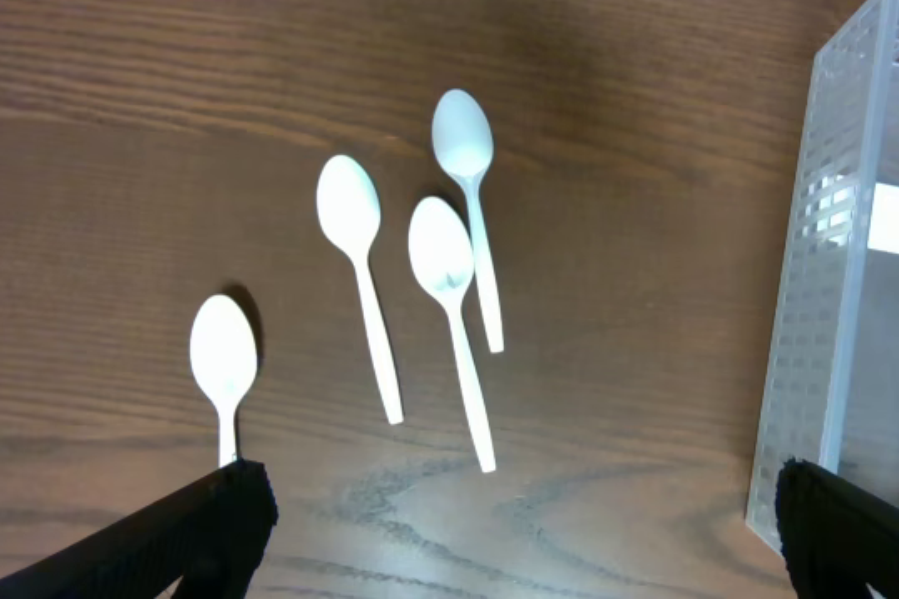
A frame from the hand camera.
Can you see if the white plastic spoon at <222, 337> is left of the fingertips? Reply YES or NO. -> YES
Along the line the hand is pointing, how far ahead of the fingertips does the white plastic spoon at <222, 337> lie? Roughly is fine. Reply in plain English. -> Roughly 21 cm.
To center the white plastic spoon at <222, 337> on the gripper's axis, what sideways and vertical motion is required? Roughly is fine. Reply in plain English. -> Go 18 cm to the left and 9 cm down.
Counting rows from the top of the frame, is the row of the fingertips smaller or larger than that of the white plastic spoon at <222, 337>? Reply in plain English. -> The row number is larger for the fingertips.
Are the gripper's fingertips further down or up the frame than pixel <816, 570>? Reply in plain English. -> In the frame, the gripper's fingertips appear further up.
